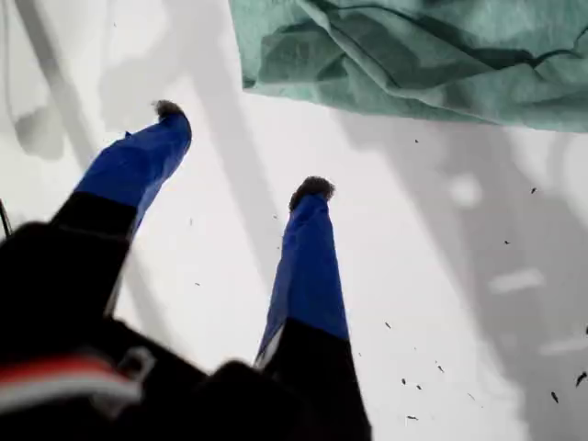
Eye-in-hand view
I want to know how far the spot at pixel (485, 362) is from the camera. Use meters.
About 0.244m
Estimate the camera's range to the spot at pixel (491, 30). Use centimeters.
About 17.7cm
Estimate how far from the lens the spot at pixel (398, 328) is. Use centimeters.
About 26.6cm
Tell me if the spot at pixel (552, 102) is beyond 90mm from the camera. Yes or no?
Yes
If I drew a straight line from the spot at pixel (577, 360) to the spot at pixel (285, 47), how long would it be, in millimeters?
About 208mm
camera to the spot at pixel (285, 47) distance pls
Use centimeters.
About 23.0cm
